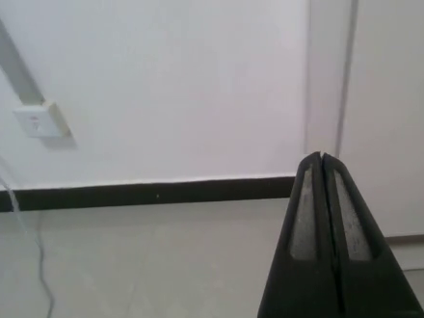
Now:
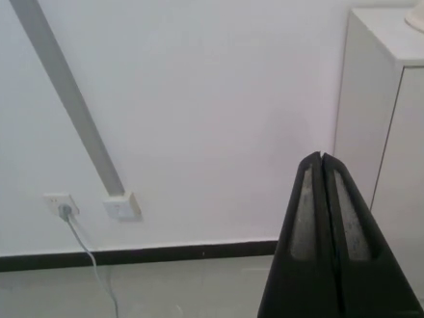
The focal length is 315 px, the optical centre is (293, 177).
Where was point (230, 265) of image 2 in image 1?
[190, 211]
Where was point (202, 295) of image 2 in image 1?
[152, 243]
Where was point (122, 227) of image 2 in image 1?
[50, 156]
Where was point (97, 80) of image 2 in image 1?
out of view
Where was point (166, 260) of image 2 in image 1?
[111, 205]
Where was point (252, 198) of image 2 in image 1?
[210, 114]
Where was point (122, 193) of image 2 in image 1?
[41, 102]
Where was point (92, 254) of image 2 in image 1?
[15, 194]
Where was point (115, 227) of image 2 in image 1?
[40, 156]
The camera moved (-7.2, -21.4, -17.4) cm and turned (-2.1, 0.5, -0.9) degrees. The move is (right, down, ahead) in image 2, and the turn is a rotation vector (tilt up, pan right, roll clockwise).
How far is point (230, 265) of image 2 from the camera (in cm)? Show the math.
Same point in image 1: (190, 211)
Lens distortion: small
Corrected for the turn = (190, 211) rotated by (2.1, -0.5, 0.9) degrees = (187, 198)
Disparity in y = 198 - 265 = -67 px
Pixels from centre = 198 - 177 = 21 px
Depth = (focal length * move down - pixels from centre * move ahead) / disparity = (315 * (-21.4) - 21 * (-17.4)) / (-67) = (-6741 - (-365.4)) / (-67) = -6375.6 / (-67) = 95.2 cm
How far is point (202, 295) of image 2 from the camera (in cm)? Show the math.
Same point in image 1: (152, 243)
Lens distortion: small
Corrected for the turn = (152, 243) rotated by (2.1, -0.5, 0.9) degrees = (149, 229)
Disparity in y = 229 - 295 = -66 px
Pixels from centre = 229 - 177 = 52 px
Depth = (focal length * move down - pixels from centre * move ahead) / disparity = (315 * (-21.4) - 52 * (-17.4)) / (-66) = (-6741 - (-904.8)) / (-66) = -5836.2 / (-66) = 88.4 cm
